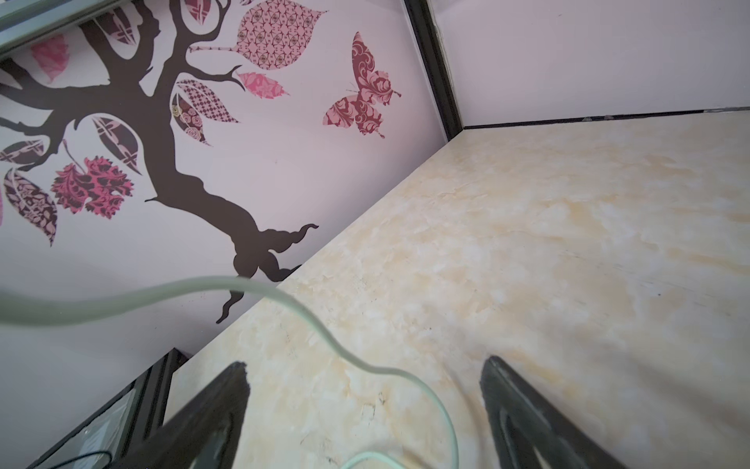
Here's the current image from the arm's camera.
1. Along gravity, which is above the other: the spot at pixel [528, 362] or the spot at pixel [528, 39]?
The spot at pixel [528, 39]
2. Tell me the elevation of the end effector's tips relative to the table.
~0.144 m
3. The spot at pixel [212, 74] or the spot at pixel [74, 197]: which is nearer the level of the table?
The spot at pixel [74, 197]
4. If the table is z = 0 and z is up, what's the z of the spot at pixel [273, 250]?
~0.025 m
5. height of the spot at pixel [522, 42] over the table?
~0.118 m
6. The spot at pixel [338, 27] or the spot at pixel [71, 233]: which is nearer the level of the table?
The spot at pixel [71, 233]
